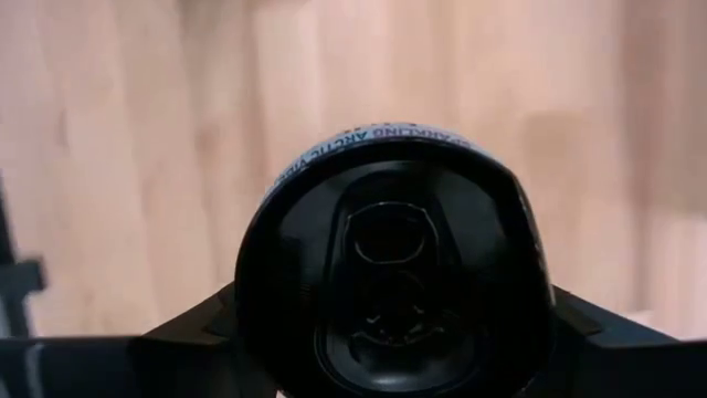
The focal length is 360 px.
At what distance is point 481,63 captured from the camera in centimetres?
24.3

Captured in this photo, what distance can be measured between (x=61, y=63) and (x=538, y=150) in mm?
338

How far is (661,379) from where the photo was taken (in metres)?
0.046

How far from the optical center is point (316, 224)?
0.210ft

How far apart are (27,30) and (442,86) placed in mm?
286

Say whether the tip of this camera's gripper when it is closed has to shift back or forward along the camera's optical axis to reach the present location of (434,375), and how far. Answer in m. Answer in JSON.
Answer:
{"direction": "back", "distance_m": 0.042}

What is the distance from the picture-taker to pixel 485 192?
0.060 metres

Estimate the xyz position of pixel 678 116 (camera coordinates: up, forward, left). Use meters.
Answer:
(0.059, 0.248, -0.228)

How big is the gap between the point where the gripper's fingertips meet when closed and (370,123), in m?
0.158

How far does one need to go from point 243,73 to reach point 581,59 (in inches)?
9.14

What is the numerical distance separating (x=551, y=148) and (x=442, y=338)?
0.231 m

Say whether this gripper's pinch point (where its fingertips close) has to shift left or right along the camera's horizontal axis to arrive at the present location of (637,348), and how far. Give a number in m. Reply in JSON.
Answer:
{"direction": "right", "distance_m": 0.029}

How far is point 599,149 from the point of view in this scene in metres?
0.251

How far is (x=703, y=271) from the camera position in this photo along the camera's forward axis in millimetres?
263

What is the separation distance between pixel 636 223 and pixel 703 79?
10.7 cm

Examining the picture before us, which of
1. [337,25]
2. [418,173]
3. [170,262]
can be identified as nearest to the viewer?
[418,173]

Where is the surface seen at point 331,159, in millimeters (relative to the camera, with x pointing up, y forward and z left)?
(7, 61, 3)

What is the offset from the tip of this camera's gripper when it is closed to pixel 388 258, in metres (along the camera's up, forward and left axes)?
(0.008, -0.045, 0.004)

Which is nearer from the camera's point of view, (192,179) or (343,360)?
(343,360)

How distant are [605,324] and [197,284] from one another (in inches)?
10.31

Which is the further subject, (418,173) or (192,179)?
(192,179)

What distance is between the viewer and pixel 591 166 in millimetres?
253

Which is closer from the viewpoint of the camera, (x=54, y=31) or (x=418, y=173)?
(x=418, y=173)

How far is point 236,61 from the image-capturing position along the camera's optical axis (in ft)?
0.800

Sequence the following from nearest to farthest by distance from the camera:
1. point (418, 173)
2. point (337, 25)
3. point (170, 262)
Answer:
point (418, 173) < point (337, 25) < point (170, 262)

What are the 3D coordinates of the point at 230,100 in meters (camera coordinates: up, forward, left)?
(0.070, 0.247, 0.084)

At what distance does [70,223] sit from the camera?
260 mm
